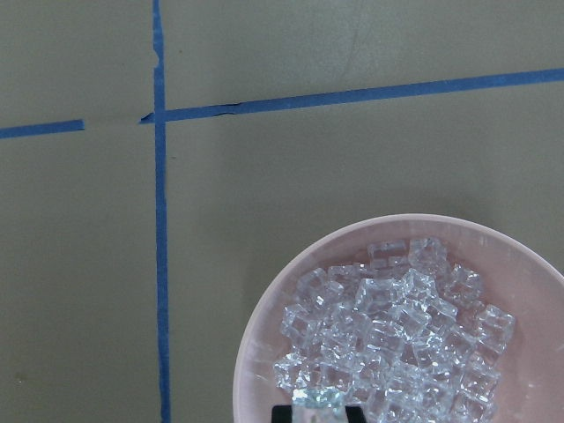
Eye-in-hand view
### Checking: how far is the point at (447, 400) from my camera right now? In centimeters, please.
26.2 centimeters.

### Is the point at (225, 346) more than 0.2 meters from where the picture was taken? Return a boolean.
True

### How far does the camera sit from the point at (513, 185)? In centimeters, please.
31.6 centimeters.

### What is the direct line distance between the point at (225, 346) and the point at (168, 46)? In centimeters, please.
26.7 centimeters.

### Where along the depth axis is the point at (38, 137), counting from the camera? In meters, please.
0.374 meters.

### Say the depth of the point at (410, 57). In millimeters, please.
337 millimeters.

